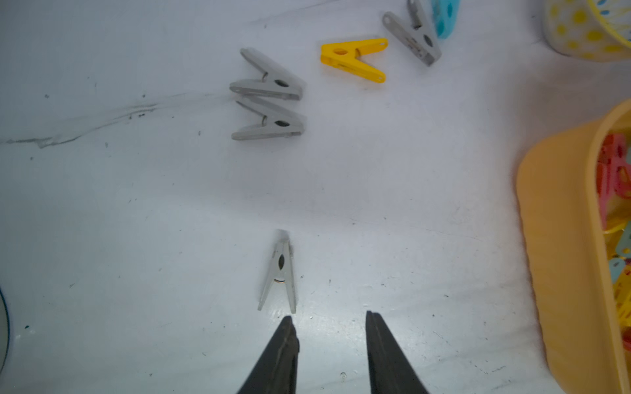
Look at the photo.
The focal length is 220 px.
* **the grey peg at pixel 413,34 distance to camera:** 18 centimetres
* **the grey clothespin at pixel 282,270 lateral displacement:** left 3 centimetres
* **the teal peg at pixel 444,17 left/right of gripper:** right
* **jaw tip to the yellow clothespin at pixel 355,59 distance:** 18 centimetres
* **gripper advance to level with the teal peg at pixel 444,17:** 17 centimetres
